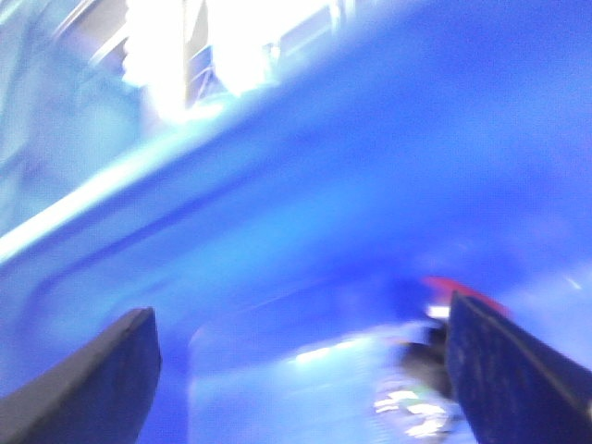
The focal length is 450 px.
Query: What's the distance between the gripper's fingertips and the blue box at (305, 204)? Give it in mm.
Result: 119
